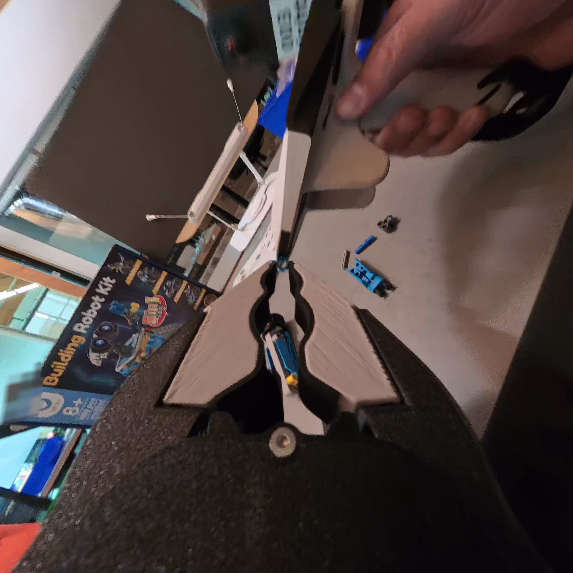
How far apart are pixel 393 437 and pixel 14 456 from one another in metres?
5.17

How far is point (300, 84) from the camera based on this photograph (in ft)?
0.39

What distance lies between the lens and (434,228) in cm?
19.3

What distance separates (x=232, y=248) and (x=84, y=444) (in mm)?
621

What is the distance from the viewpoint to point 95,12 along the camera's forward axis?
9.329ft

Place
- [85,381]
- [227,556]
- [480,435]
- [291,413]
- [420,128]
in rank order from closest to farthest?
1. [227,556]
2. [480,435]
3. [420,128]
4. [291,413]
5. [85,381]

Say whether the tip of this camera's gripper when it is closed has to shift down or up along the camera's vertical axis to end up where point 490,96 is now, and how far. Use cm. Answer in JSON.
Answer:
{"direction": "up", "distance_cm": 9.3}

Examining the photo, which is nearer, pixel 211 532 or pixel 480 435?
pixel 211 532

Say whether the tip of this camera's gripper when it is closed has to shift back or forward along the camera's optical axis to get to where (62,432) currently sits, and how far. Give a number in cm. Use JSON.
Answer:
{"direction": "forward", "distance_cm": 164.8}

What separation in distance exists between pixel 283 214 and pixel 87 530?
12.9 centimetres

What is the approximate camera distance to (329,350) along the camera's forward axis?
0.08 m

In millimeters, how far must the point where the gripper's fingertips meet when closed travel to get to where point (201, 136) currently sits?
452

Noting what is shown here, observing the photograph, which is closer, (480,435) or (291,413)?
(480,435)

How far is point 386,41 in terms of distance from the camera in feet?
0.38

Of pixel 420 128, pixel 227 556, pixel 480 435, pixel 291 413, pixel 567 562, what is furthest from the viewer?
pixel 291 413

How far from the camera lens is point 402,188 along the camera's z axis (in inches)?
9.51

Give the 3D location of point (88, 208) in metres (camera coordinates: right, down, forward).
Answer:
(-0.388, -0.153, 0.472)

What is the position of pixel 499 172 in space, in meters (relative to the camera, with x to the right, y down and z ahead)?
(0.152, -0.081, 0.171)

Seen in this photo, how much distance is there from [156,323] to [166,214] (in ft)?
0.72

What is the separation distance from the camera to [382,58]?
0.12m

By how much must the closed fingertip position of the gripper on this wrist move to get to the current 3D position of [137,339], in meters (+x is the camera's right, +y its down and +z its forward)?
(-0.286, 0.115, 0.307)

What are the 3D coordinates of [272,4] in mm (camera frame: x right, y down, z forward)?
(-9, -177, 151)

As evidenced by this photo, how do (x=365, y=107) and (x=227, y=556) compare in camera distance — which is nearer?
(x=227, y=556)

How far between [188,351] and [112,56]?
645mm

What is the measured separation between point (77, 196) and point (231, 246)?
32.9cm

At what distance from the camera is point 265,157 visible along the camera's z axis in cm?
258.8

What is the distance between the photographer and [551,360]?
0.332 ft
